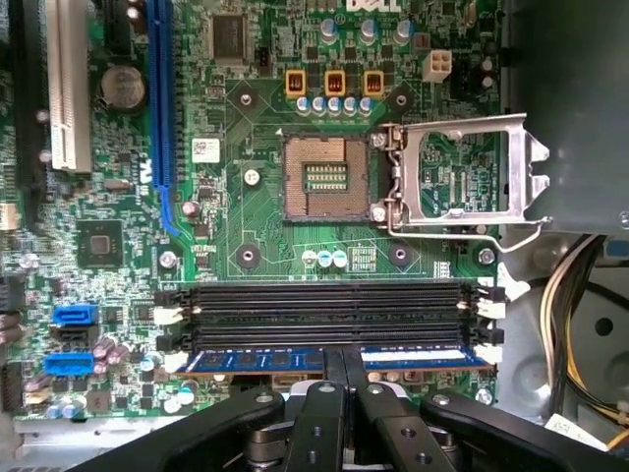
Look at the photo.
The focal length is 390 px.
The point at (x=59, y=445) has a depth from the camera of 0.20m.
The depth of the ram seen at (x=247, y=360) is 0.18m.
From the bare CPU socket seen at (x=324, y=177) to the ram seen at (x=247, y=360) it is 0.09m.
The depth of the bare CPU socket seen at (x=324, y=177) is 0.19m.
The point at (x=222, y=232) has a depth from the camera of 0.19m.
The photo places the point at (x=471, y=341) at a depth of 0.18m.
